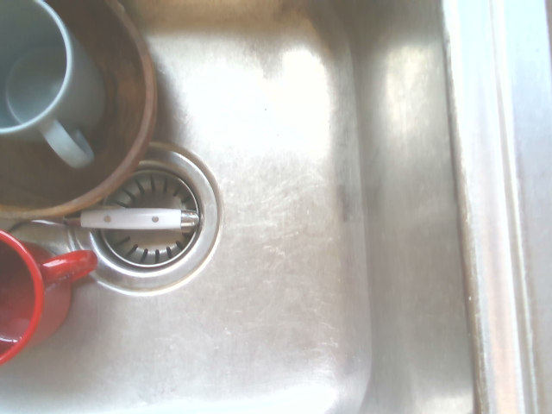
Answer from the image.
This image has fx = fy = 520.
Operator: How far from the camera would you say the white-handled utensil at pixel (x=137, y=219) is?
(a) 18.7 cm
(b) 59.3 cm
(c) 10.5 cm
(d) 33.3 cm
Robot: (d)
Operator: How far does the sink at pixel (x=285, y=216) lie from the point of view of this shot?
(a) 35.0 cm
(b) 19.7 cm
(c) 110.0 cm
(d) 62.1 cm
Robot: (a)
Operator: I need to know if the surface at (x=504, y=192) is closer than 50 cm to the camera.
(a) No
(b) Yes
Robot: (b)
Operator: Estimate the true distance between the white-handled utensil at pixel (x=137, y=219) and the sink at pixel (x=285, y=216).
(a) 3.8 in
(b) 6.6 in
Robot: (a)
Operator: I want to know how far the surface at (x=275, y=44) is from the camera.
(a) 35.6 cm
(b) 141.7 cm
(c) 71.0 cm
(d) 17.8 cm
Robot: (a)
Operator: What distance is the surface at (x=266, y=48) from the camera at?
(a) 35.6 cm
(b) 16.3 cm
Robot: (a)
